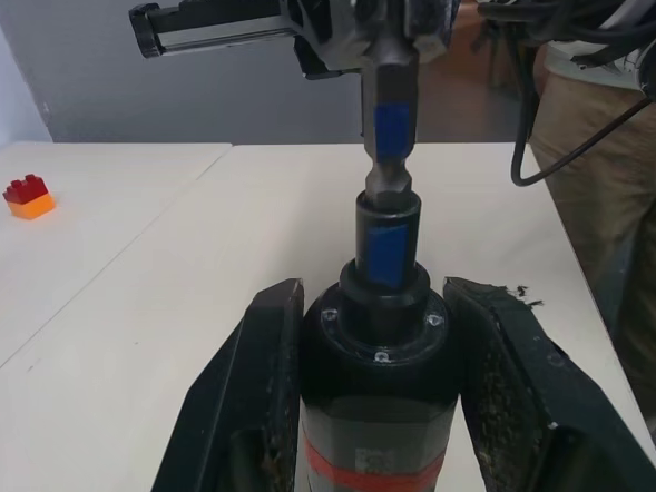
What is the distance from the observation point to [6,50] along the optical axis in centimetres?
70.9

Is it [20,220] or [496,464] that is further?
[20,220]

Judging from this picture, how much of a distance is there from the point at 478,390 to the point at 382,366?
1.9 cm

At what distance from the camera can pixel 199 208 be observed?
18.26 inches

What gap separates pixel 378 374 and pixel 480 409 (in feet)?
0.07

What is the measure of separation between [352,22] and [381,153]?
1.9 cm

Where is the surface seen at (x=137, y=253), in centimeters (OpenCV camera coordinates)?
(-17.4, 0.7, 40.3)

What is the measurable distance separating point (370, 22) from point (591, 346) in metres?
0.28

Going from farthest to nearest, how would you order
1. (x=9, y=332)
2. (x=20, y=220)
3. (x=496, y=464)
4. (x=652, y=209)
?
(x=652, y=209), (x=20, y=220), (x=9, y=332), (x=496, y=464)

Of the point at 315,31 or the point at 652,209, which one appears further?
the point at 652,209

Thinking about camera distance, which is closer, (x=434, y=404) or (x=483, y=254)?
(x=434, y=404)

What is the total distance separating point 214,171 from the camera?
0.54 metres

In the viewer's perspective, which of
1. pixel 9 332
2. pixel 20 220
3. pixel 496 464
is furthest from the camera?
pixel 20 220

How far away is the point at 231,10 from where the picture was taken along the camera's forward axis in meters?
0.12

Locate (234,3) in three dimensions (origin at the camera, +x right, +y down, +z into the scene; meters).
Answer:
(-0.026, -0.067, 0.120)

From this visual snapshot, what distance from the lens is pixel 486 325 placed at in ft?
0.24

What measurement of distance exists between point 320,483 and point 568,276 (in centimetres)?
29.2

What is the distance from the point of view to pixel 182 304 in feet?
1.10

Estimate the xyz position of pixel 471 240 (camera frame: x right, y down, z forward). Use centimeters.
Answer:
(12.3, -0.4, 37.0)

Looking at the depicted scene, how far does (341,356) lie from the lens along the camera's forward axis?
0.255 ft

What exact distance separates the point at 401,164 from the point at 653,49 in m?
0.23

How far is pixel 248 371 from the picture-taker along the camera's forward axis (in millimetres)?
65

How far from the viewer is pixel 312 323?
0.09 m
